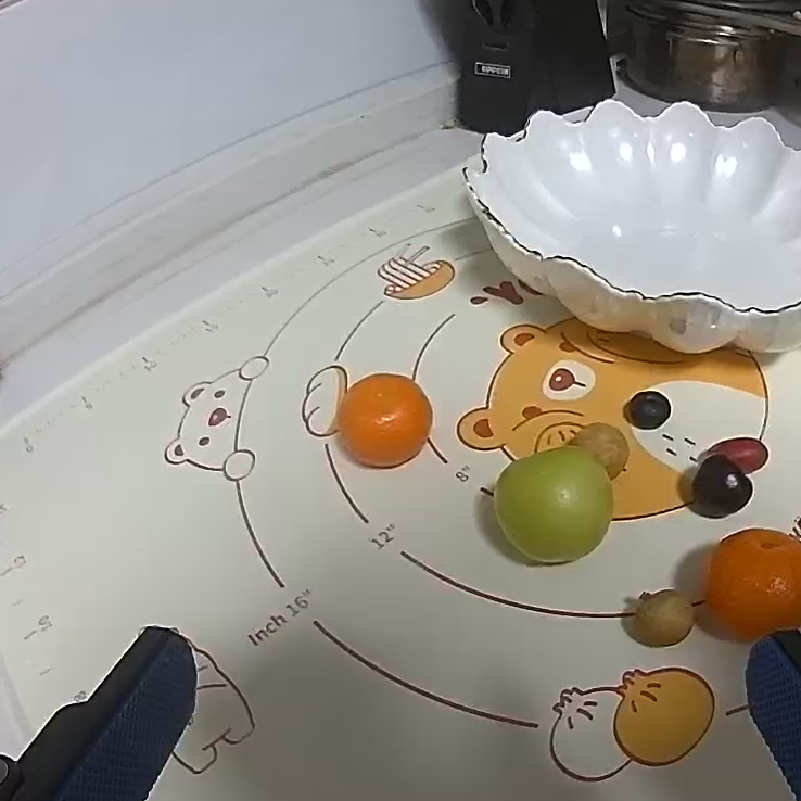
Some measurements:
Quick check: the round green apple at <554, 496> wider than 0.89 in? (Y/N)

Y

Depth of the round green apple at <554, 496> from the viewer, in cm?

roughly 26 cm

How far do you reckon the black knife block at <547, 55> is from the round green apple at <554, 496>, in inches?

roughly 19 in

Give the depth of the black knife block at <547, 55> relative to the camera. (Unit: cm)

roughly 55 cm

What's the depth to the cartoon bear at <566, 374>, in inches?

roughly 14 in

